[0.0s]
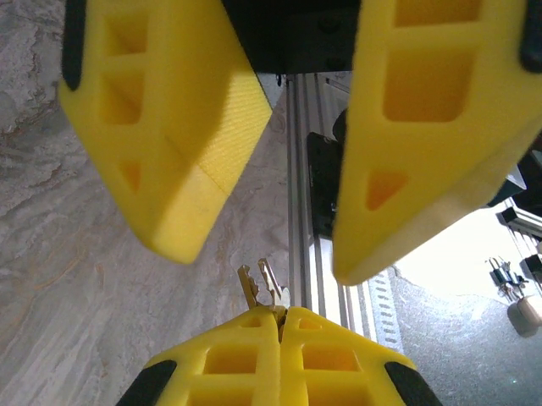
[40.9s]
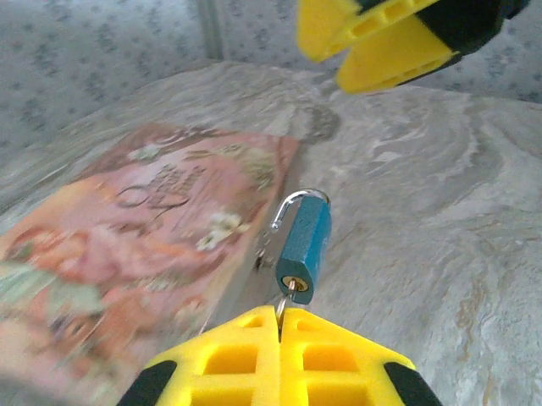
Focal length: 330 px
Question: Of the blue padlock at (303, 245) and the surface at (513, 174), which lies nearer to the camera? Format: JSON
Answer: {"result": "blue padlock at (303, 245)"}

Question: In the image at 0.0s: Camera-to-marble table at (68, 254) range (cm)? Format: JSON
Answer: {"result_cm": 29.7}

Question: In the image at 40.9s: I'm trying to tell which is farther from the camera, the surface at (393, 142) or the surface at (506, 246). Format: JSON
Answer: {"result": "surface at (393, 142)"}

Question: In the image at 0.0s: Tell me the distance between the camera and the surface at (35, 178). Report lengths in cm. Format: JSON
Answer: {"result_cm": 32.1}

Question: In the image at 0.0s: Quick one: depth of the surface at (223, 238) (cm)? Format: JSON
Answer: {"result_cm": 38.1}

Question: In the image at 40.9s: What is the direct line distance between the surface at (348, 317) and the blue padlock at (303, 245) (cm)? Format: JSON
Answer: {"result_cm": 19.9}

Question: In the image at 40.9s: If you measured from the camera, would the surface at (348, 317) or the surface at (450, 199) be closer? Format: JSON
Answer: {"result": "surface at (348, 317)"}

